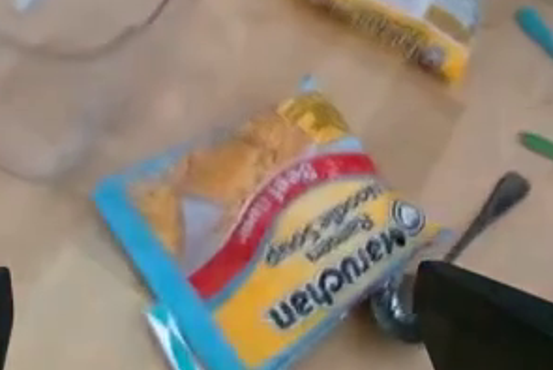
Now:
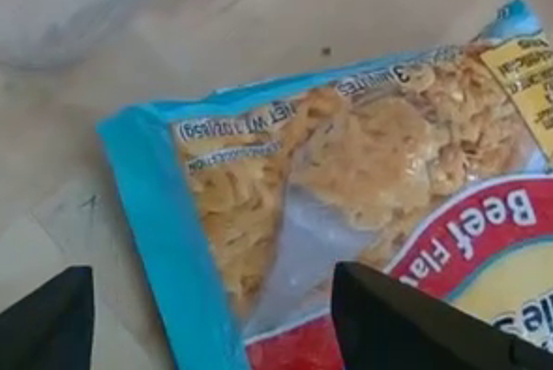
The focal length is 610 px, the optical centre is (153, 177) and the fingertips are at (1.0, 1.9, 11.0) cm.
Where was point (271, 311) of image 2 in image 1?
[192, 253]
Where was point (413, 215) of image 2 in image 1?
[247, 190]
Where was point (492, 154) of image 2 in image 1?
[287, 151]
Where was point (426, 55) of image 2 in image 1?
[250, 116]
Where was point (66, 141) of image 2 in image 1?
[79, 208]
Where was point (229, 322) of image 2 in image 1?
[174, 264]
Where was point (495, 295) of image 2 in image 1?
[300, 216]
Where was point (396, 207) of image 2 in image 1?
[237, 188]
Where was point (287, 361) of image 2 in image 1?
[209, 277]
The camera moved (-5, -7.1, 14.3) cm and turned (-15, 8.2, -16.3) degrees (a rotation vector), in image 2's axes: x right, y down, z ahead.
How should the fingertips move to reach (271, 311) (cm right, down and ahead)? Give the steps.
In image 1: (192, 253)
Lens distortion: small
Corrected for the turn = (192, 253) rotated by (15, -8.2, 16.3) degrees = (105, 90)
Parallax in y = 90 - 311 = -221 px
Pixels from centre = 90 - 177 = -87 px
Depth = (focal length * move down - pixels from centre * move ahead) / parallax = (610 * (-7.1) - (-87) * 14.3) / (-221) = (-4331 - (-1244.1)) / (-221) = -3086.9 / (-221) = 14.0 cm
Right of the camera = (x - centre x) * depth / focal length = (271 - 153) * 14.0 / 610 = 2.7 cm
Down from the camera = (y - centre y) * depth / focal length = (311 - 177) * 14.0 / 610 = 3.1 cm
From the fingertips = (right, down, depth) - fingertips = (2.7, 3.1, 14.0) - (1.0, 1.9, 11.0) = (1.7, 1.2, 3.0) cm
If I closed now, would that point be between the fingertips? no
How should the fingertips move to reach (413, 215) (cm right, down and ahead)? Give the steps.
In image 1: (247, 190)
Lens distortion: small
Corrected for the turn = (247, 190) rotated by (15, -8.2, 16.3) degrees = (176, 44)
Parallax in x = 176 - 413 = -237 px
Pixels from centre = 176 - 153 = 23 px
Depth = (focal length * move right - pixels from centre * move ahead) / parallax = (610 * (-5) - 23 * 14.3) / (-237) = (-3050 - 328.9) / (-237) = -3378.9 / (-237) = 14.3 cm
Right of the camera = (x - centre x) * depth / focal length = (413 - 153) * 14.3 / 610 = 6.1 cm
Down from the camera = (y - centre y) * depth / focal length = (215 - 177) * 14.3 / 610 = 0.9 cm
From the fingertips = (right, down, depth) - fingertips = (6.1, 0.9, 14.3) - (1.0, 1.9, 11.0) = (5.1, -1.0, 3.3) cm
If I closed now, would that point be between the fingertips? no
